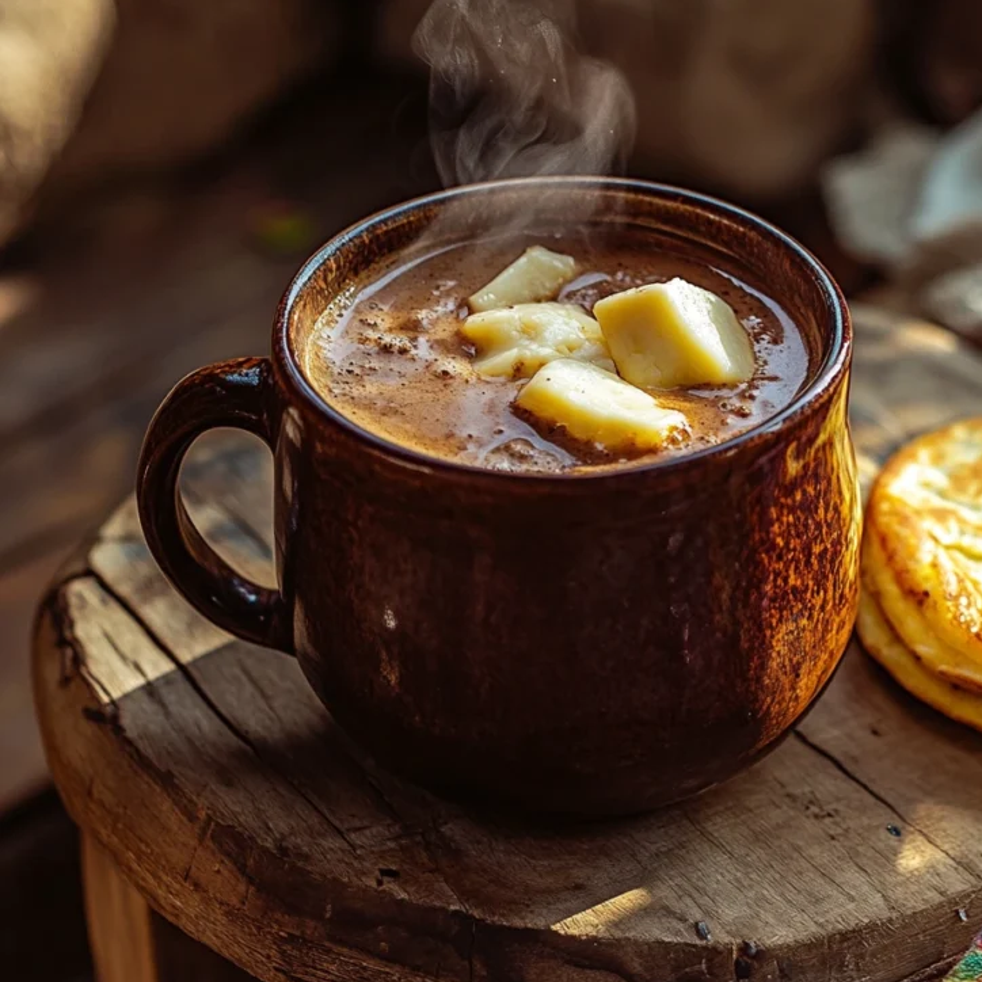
> How distant is the cheese cube @ column 600, row 408 from the mug rim @ column 639, row 467?
2.3 cm
> In this picture, how far from the camera is the cheese cube @ column 600, row 408?
38.8 cm
> From this vantage point, how far off is the mug rim?
36.9 cm
> Identify whichever of the brown ceramic mug @ column 537, row 562 and point column 229, row 659 lies farther from the camera.
point column 229, row 659
> Camera-to-point column 457, row 745 range?
39.5 cm
